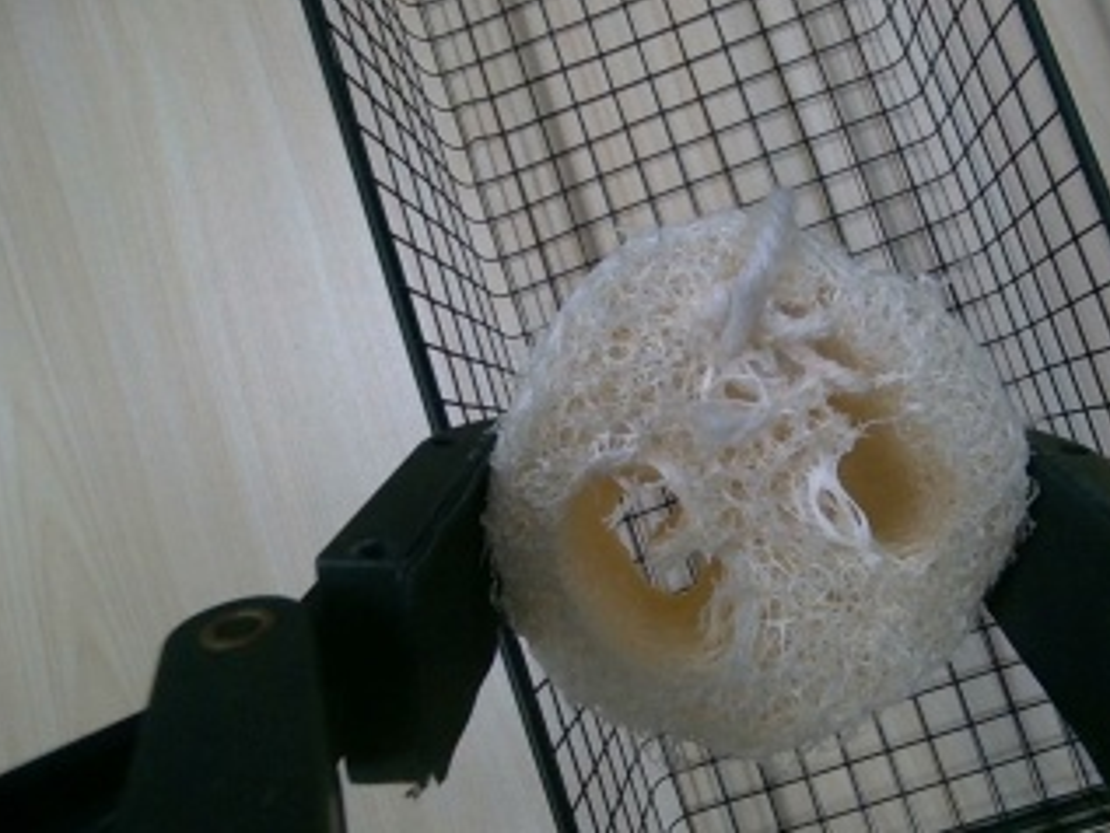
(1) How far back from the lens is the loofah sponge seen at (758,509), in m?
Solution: 0.072 metres
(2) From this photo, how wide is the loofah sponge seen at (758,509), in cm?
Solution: 5.1 centimetres
